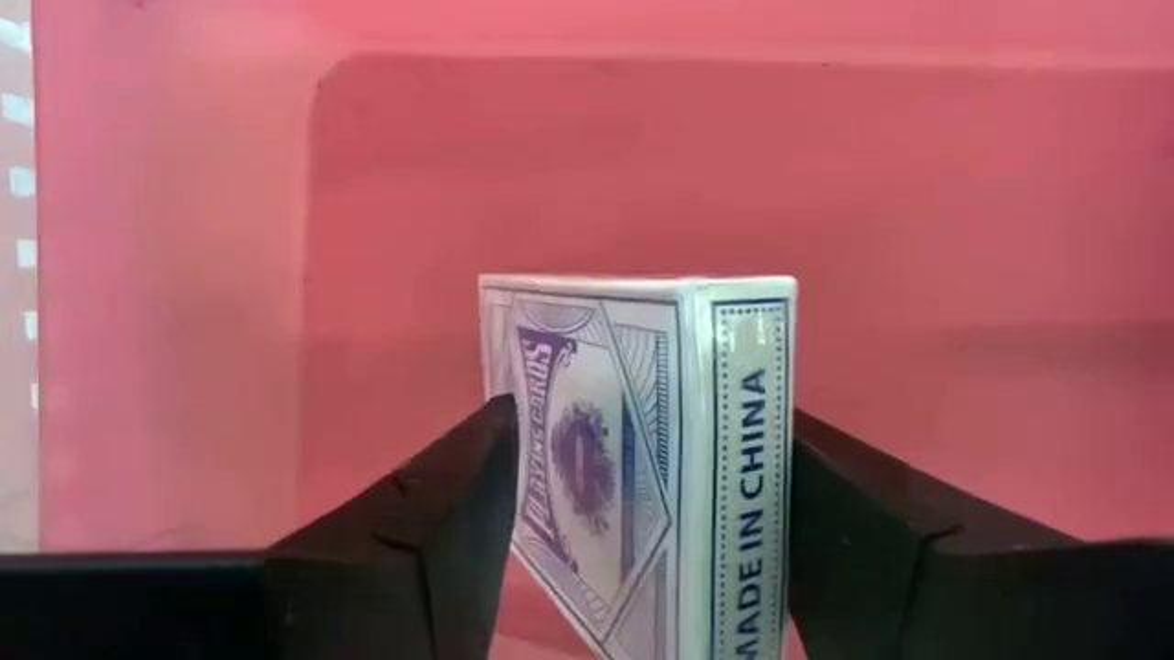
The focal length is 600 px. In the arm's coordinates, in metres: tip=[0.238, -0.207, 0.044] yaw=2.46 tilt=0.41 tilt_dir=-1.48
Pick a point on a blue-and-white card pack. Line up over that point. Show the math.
Blue-and-white card pack: at (642, 363)
Where the gripper would land: (643, 430)
Gap right in the picture ≈ 0.004 m
Gap up in the picture ≈ 0.015 m
Picture right, in the arm's axes = (cos(yaw), sin(yaw)) = (cos(2.46), sin(2.46)) = (-0.777, 0.630)
Picture up, in the arm's axes = (-sin(yaw), cos(yaw)) = (-0.630, -0.777)
Move = gap right · picture right + gap up · picture up = 0.004 · (-0.777, 0.630) + 0.015 · (-0.630, -0.777) = (-0.013, -0.009) m
Goal = tip + move = (0.238, -0.207) + (-0.013, -0.009) = (0.225, -0.216) m
Distance to move = √((-0.013)² + (-0.009)²) = 0.016 m
Lined up already (within 0.02 m)? 0.016 < 0.02, so yes
